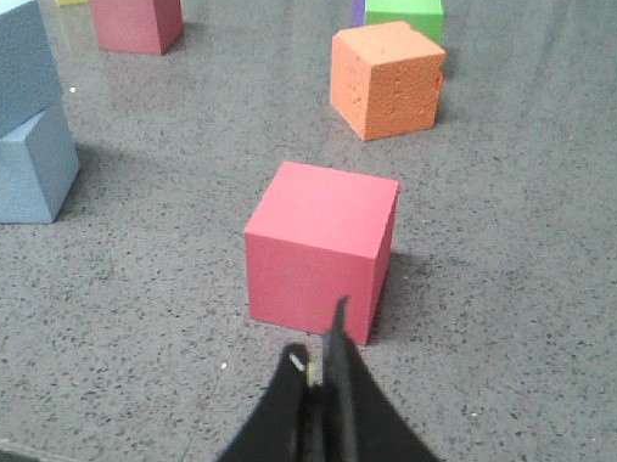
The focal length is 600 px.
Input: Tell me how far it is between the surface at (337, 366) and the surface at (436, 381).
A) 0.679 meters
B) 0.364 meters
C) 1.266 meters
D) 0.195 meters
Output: D)
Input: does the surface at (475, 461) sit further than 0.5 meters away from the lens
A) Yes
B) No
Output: B)
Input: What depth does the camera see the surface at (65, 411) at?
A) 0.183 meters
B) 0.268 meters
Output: B)
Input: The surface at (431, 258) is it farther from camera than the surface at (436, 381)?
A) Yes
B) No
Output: A)
